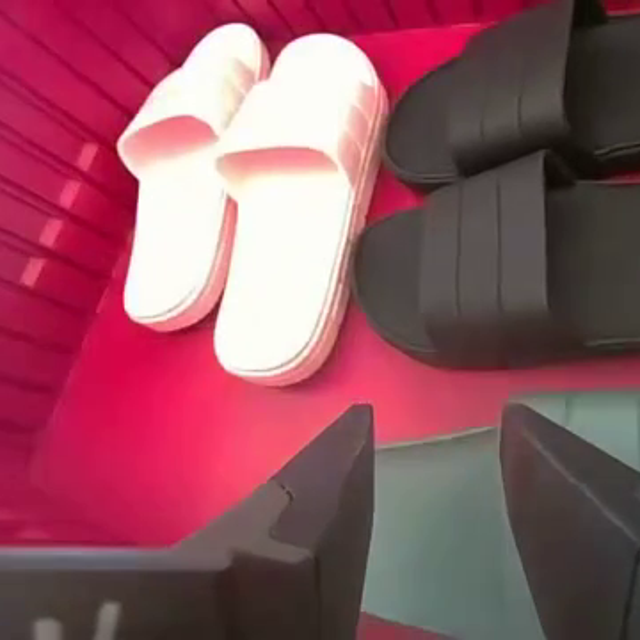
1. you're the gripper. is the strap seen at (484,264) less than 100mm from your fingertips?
no
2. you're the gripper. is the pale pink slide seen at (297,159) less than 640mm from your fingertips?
yes
